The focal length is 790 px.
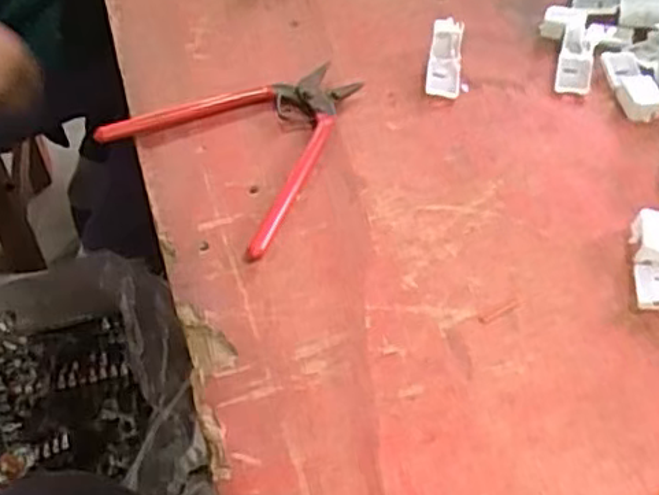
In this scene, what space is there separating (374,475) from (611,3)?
1.222ft

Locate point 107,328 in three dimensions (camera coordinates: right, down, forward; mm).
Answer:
(-229, 83, 800)

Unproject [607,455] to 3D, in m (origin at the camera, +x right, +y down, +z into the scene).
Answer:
(0.110, 0.082, 0.320)

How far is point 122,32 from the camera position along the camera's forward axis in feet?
1.77

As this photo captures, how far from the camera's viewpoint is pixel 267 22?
0.54m

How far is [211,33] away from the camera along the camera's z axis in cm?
53.2

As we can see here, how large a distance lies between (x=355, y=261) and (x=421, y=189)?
6.3 cm

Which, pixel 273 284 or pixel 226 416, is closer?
pixel 226 416

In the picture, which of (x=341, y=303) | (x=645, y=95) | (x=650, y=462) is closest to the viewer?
(x=650, y=462)

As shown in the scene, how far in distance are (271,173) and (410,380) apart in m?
0.15

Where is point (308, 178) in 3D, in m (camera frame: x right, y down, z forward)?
(-0.011, -0.037, 0.428)

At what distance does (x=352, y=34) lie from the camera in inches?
20.44

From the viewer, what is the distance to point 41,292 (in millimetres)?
809

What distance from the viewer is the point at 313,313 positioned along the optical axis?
0.37 metres

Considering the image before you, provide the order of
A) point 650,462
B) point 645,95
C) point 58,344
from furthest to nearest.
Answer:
point 58,344 → point 645,95 → point 650,462

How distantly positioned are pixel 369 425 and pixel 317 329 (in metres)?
0.05

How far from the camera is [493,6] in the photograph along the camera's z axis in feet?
1.81

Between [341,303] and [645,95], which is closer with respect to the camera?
[341,303]

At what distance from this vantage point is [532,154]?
44.1cm

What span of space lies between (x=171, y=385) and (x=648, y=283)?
46.7 centimetres

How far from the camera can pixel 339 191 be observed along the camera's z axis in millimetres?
426

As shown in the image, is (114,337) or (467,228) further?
(114,337)

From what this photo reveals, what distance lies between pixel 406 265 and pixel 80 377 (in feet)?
1.64
